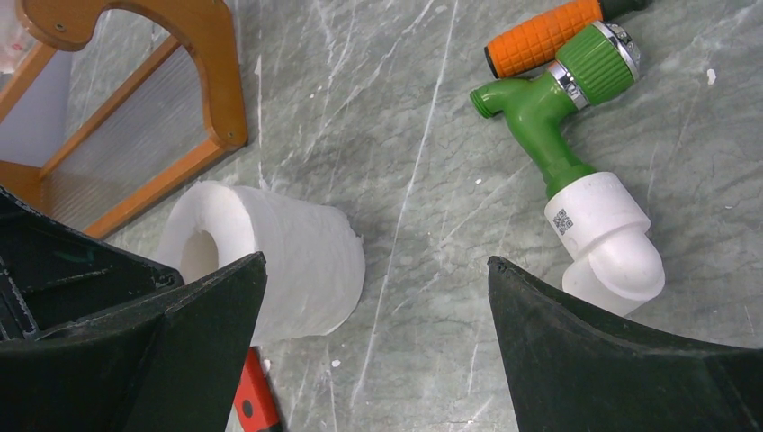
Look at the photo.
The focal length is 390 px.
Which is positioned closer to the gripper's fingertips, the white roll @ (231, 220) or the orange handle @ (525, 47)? the white roll
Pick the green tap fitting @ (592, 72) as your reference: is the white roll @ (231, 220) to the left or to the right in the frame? left
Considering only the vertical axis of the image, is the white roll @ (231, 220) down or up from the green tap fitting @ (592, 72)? down
